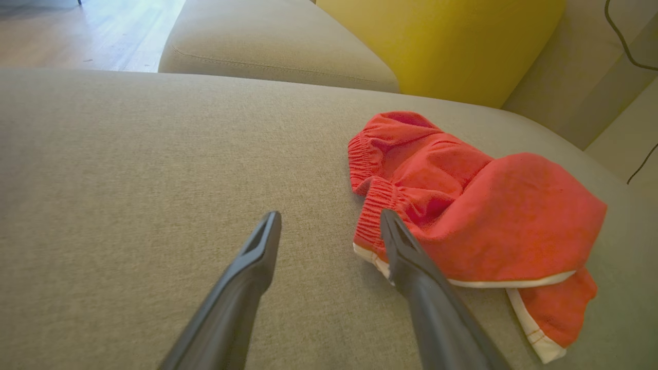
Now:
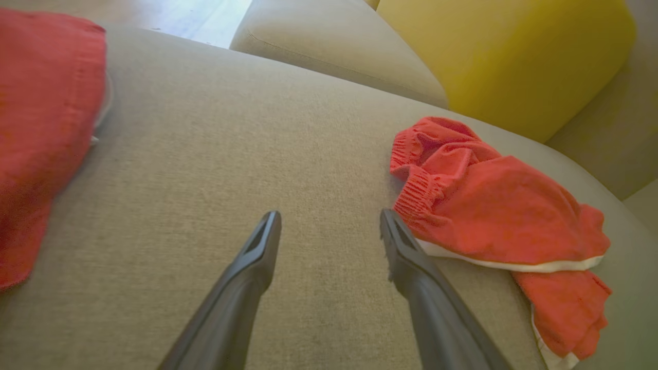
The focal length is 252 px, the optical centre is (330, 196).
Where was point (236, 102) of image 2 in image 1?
[143, 134]
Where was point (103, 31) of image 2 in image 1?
out of view
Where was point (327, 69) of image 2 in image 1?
[266, 72]
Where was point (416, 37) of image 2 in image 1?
[358, 23]
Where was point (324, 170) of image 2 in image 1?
[251, 194]
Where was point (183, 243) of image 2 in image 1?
[72, 331]
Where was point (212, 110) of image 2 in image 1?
[111, 151]
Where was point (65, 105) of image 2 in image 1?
out of view
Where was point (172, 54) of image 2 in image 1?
[68, 92]
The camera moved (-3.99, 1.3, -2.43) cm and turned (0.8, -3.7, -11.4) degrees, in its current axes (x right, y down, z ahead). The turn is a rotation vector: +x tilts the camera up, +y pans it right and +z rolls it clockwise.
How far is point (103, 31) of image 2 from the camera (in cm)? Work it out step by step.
Same point in image 1: out of view, so can't triangulate
Depth by eye ≈ 20.2 cm
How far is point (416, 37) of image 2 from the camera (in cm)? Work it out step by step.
Same point in image 1: (358, 23)
Lens distortion: small
With the camera's turn undone = (358, 23) rotated by (-0.8, 3.7, 11.4) degrees = (408, 36)
Disparity in x = 408 - 416 = -8 px, too small to triangulate
Depth by eye ≈ 93.2 cm
